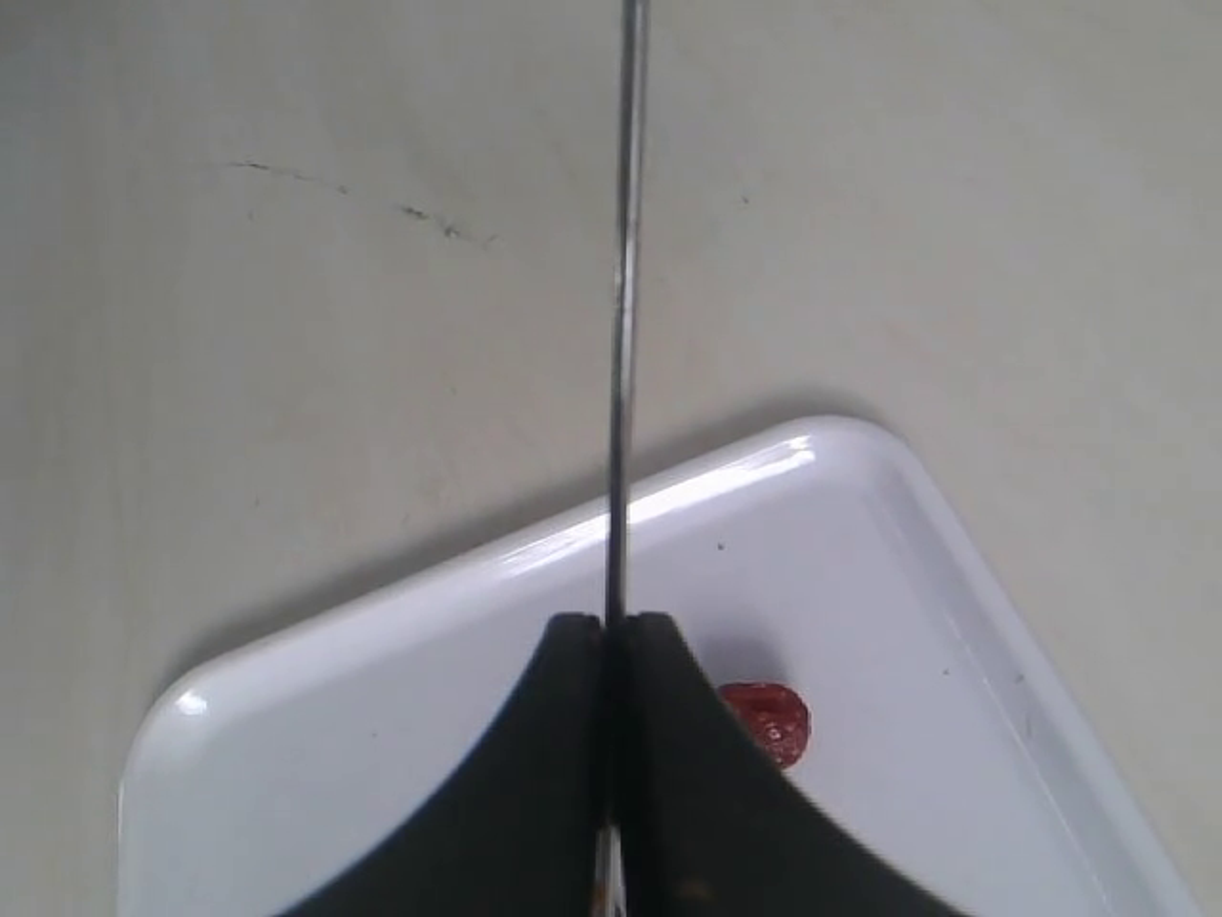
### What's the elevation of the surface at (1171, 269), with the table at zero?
0 millimetres

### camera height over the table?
260 millimetres

